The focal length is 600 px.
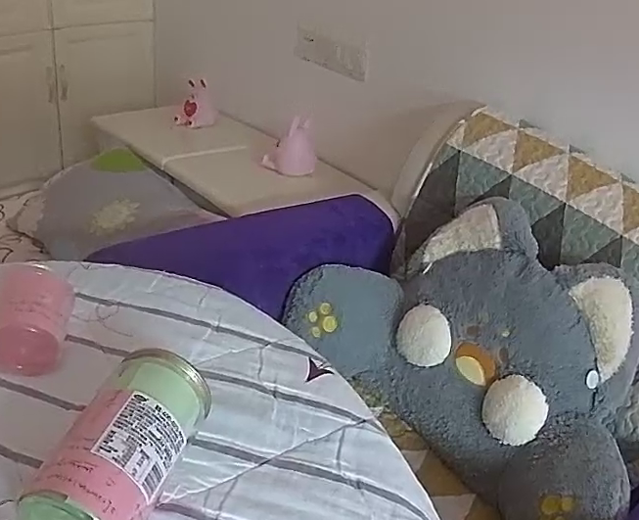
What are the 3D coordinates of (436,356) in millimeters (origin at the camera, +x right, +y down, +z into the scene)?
(173, 131, 858)

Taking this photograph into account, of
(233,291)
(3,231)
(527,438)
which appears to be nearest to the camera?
(527,438)

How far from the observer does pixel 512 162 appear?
3.304 feet

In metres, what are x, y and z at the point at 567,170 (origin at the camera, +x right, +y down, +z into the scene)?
(0.429, -0.165, 0.968)

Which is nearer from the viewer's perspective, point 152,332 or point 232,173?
point 152,332

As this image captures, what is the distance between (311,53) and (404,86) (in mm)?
321

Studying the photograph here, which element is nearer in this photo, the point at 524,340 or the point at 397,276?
the point at 524,340

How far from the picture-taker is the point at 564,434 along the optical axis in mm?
727

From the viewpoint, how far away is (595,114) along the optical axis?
3.310 feet

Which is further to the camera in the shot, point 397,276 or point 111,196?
point 111,196

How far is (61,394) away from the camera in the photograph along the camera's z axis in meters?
0.400

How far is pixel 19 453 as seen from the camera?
343 millimetres

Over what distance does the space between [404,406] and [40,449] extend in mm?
611

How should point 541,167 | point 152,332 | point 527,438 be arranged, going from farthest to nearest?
1. point 541,167
2. point 527,438
3. point 152,332

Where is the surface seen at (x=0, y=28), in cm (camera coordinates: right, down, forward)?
(-98.4, -83.1, 172.9)

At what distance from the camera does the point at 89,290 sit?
0.520 meters

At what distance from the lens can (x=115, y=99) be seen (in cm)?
213.5

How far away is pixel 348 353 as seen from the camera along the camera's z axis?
2.956 ft

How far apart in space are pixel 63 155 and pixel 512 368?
1.835 m

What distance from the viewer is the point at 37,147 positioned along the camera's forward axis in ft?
6.569

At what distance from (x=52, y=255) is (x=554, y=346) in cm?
109.4

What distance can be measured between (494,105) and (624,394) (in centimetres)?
63.4

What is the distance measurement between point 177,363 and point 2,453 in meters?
0.134
